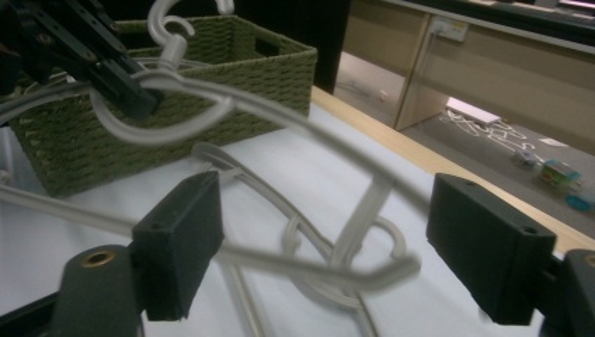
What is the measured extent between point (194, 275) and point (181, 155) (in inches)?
14.29

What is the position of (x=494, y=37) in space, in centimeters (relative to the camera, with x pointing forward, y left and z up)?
(138.5, -90.5, 60.1)

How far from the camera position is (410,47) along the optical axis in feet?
5.65

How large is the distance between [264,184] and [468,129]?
2117 millimetres

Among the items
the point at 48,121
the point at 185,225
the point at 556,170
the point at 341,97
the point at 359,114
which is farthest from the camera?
the point at 341,97

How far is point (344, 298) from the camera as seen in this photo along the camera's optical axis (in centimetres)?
26.4

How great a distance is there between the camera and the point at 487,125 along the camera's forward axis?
2156 millimetres

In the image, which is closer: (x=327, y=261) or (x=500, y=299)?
(x=500, y=299)

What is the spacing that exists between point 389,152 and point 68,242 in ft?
1.39

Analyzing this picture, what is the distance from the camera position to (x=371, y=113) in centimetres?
214.0

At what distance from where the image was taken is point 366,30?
190.7 cm

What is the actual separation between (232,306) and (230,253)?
0.05 metres

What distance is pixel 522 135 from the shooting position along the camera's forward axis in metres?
2.10

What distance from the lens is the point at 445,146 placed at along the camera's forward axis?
1.88 metres

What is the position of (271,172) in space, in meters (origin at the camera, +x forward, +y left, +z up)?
(0.412, 0.034, -0.005)

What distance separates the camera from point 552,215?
145.2cm

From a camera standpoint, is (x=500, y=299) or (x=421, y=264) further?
(x=421, y=264)
